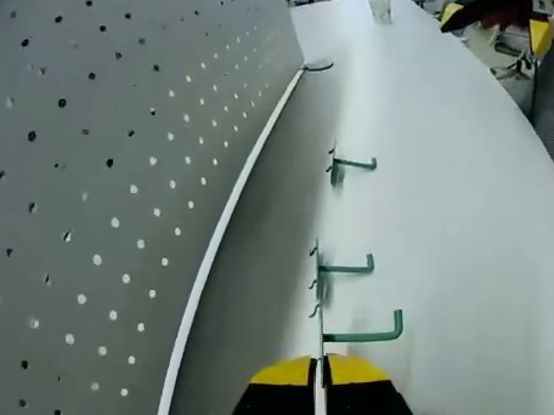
Input: How far back from the spot at pixel (233, 212) is the spot at pixel (335, 91) along the optical axis? Answer in a sentence.
Output: The gap is 9.4 cm.
Input: How far back from the spot at pixel (397, 239) is the spot at pixel (225, 178) along the optical axis? Answer in a sentence.
Output: The gap is 7.1 cm.
Input: How far back from the spot at pixel (182, 52) is the spot at pixel (492, 117) along the optical axis? Answer in a sentence.
Output: The gap is 4.5 cm.
Input: how far is it the spot at pixel (435, 310) to the spot at pixel (397, 239)
Answer in a sentence.
Output: That's roughly 6.1 cm.
Input: What's the depth of the spot at pixel (435, 310) in this frame? Answer in a sentence.
Output: The camera is 13.5 cm from the spot at pixel (435, 310).
